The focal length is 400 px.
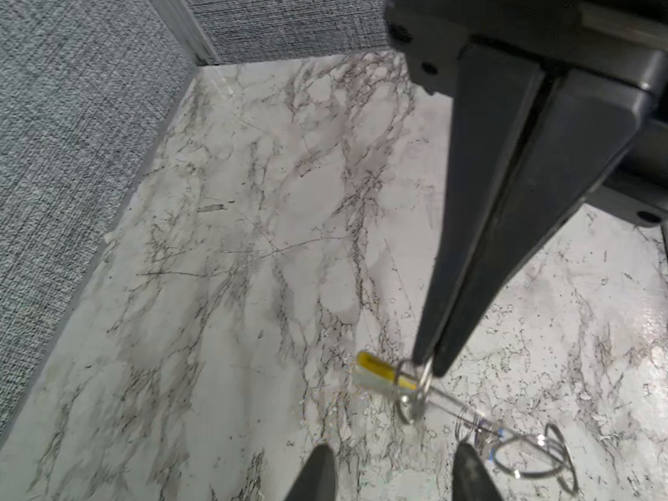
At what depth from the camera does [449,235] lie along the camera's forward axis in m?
0.102

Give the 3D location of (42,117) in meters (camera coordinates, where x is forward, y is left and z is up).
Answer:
(0.590, 0.379, 0.167)

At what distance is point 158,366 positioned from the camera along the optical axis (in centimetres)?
50.1

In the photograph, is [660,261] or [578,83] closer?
[578,83]

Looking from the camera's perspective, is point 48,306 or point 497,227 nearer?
point 497,227

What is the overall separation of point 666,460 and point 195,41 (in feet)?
2.937

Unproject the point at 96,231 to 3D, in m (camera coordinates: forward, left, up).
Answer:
(0.650, 0.342, 0.027)

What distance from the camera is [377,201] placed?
0.506 metres

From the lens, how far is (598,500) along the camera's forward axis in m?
0.302

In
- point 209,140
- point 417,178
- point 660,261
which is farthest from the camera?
point 209,140

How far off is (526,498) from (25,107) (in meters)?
0.705

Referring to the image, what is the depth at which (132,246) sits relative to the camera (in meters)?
0.608

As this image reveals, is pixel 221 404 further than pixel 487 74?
Yes

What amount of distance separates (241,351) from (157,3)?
0.602m

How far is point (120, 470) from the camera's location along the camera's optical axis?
0.458 meters

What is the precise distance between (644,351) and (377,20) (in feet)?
1.990

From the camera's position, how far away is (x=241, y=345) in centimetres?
47.6

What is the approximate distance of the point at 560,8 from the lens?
0.280 ft

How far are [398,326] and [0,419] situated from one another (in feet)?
1.632

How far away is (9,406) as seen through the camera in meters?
0.560

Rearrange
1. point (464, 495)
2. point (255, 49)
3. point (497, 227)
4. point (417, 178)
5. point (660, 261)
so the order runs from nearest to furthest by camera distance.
point (464, 495), point (497, 227), point (660, 261), point (417, 178), point (255, 49)

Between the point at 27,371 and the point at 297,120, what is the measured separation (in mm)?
469

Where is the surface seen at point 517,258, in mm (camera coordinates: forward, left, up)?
(94, -46, -2)
